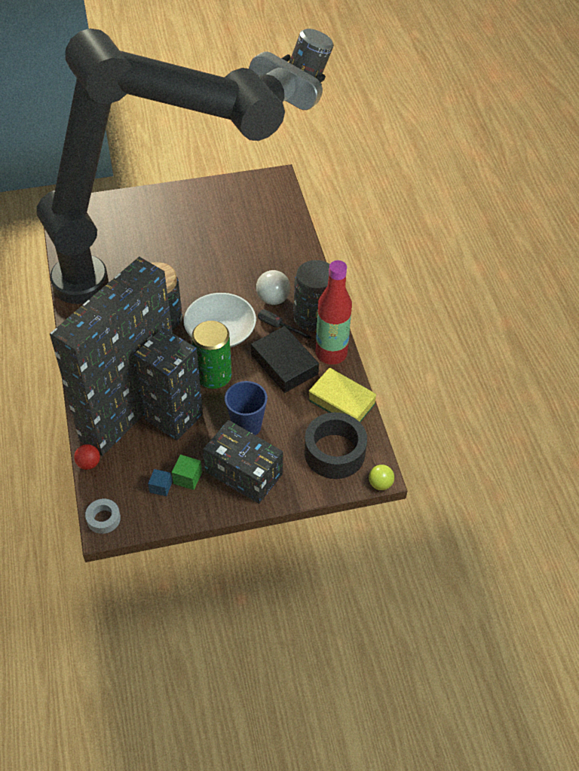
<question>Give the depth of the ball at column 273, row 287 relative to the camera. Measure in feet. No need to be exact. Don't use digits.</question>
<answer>six feet</answer>
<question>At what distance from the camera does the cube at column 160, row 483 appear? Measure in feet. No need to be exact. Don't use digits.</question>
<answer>five feet</answer>
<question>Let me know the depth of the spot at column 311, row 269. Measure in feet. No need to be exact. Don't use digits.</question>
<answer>six feet</answer>
